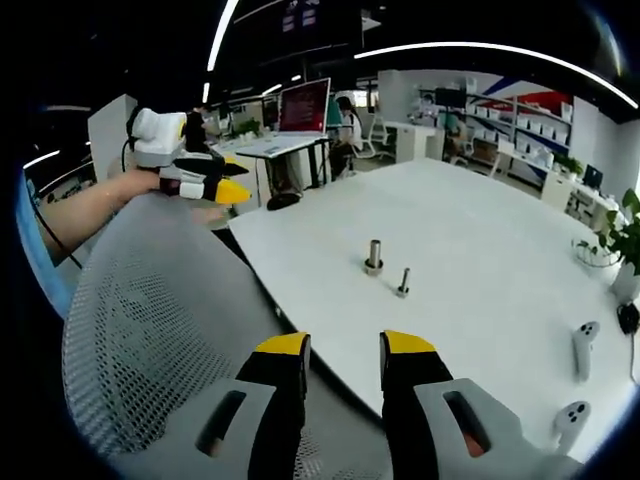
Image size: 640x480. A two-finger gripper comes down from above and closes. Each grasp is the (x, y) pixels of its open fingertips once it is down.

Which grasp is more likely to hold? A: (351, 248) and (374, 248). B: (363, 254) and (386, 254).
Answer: B

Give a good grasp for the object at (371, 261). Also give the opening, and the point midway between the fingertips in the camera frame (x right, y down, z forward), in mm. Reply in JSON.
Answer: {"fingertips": [[358, 251], [390, 260]], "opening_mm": 64, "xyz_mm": [68, 33, 386]}

